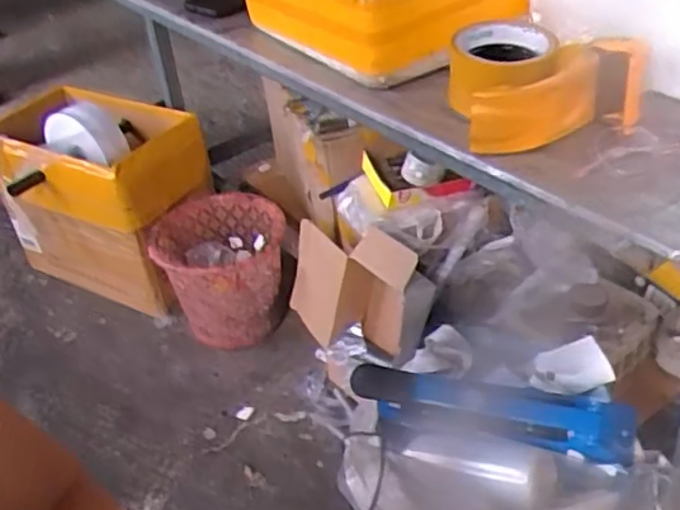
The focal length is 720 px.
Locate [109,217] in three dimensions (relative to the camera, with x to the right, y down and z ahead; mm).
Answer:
(-488, -79, 1531)

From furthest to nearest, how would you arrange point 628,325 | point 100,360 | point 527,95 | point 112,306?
point 112,306
point 100,360
point 628,325
point 527,95

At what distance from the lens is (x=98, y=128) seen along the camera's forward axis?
5.181 feet

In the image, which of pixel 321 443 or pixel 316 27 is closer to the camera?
pixel 316 27

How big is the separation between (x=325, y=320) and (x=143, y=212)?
451mm

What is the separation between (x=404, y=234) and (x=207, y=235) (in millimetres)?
524

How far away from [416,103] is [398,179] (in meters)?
0.728

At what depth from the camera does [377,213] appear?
1.371 metres

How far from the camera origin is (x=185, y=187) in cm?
155.5

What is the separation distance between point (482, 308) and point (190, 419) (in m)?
0.619

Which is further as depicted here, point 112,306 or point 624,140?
point 112,306

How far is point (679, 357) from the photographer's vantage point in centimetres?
121.0

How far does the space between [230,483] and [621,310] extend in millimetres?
749

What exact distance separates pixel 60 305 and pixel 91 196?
1.372 feet

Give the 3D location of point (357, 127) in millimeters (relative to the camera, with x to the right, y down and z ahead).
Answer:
(34, -251, 1425)

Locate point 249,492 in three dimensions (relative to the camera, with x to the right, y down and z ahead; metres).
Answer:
(-0.164, 0.430, 1.305)

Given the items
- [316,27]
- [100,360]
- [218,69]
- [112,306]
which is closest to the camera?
[316,27]

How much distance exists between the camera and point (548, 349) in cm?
92.2

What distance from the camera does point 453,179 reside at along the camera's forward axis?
139.8 centimetres

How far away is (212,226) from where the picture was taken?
1629mm

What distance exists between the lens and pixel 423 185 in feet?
4.578

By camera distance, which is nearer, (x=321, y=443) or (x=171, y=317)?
(x=321, y=443)

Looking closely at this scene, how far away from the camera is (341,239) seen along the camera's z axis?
143.5 cm
